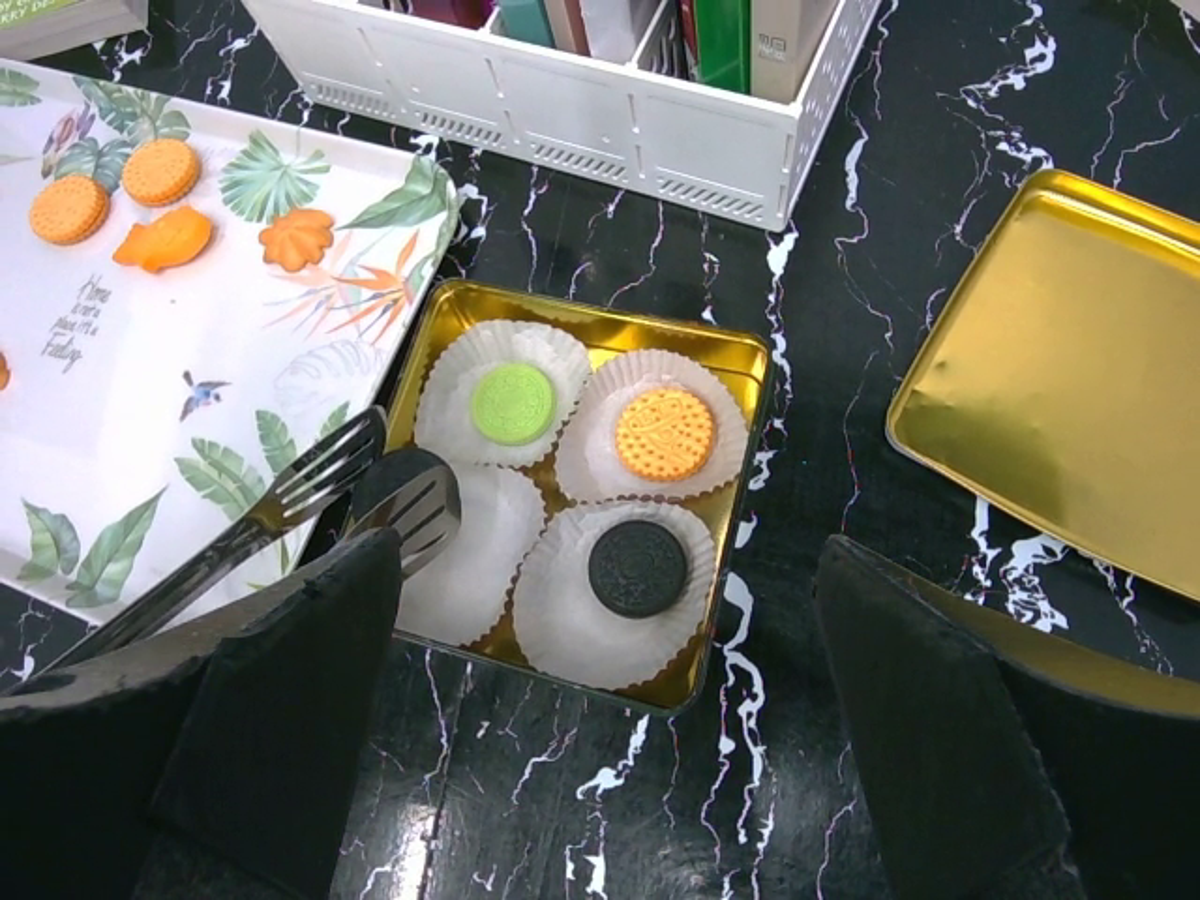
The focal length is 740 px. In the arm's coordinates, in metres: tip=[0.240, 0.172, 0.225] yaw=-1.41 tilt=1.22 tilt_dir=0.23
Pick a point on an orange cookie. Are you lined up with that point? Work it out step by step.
Orange cookie: pixel (664, 430)
Going straight down, the gripper lands at: (677, 641)
Gap right in the picture ≈ -0.004 m
Gap up in the picture ≈ 0.102 m
Picture right, in the arm's axes = (cos(yaw), sin(yaw)) = (cos(-1.41), sin(-1.41)) = (0.160, -0.987)
Picture up, in the arm's axes = (-sin(yaw), cos(yaw)) = (0.987, 0.160)
Move = gap right × picture right + gap up × picture up = -0.004 × (0.160, -0.987) + 0.102 × (0.987, 0.160) = (0.100, 0.020) m
New position = tip + move = (0.240, 0.172) + (0.100, 0.020) = (0.340, 0.192) m
Length of the move = √(0.100² + 0.020²) = 0.102 m
Lined up (within 0.02 m)? 0.102 ≥ 0.02, so no
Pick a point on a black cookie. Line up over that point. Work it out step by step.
Black cookie: pixel (640, 561)
Going straight down, the gripper lands at: (677, 641)
Gap right in the picture ≈ -0.017 m
Gap up in the picture ≈ 0.037 m
Picture right, in the arm's axes = (cos(yaw), sin(yaw)) = (cos(-1.41), sin(-1.41)) = (0.160, -0.987)
Picture up, in the arm's axes = (-sin(yaw), cos(yaw)) = (0.987, 0.160)
Move = gap right × picture right + gap up × picture up = -0.017 × (0.160, -0.987) + 0.037 × (0.987, 0.160) = (0.034, 0.023) m
New position = tip + move = (0.240, 0.172) + (0.034, 0.023) = (0.274, 0.195) m
Length of the move = √(0.034² + 0.023²) = 0.041 m
Lined up before the move (within 0.02 m)? 0.041 ≥ 0.02, so no
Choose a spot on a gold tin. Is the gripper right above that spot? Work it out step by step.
Gold tin: pixel (1047, 394)
Going straight down, the gripper lands at: (677, 641)
Gap right in the picture ≈ 0.182 m
Gap up in the picture ≈ 0.115 m
Picture right, in the arm's axes = (cos(yaw), sin(yaw)) = (cos(-1.41), sin(-1.41)) = (0.160, -0.987)
Picture up, in the arm's axes = (-sin(yaw), cos(yaw)) = (0.987, 0.160)
Move = gap right × picture right + gap up × picture up = 0.182 × (0.160, -0.987) + 0.115 × (0.987, 0.160) = (0.143, -0.161) m
New position = tip + move = (0.240, 0.172) + (0.143, -0.161) = (0.383, 0.011) m
Length of the move = √(0.143² + (-0.161)²) = 0.215 m
Lined up (within 0.02 m)? 0.215 ≥ 0.02, so no
